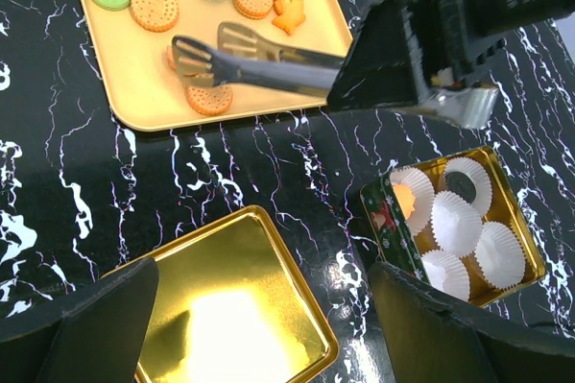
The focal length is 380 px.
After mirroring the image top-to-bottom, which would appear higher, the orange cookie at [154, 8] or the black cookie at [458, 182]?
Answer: The black cookie.
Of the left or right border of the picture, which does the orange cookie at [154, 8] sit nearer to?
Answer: Left.
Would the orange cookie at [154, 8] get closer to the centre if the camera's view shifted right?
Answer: No.
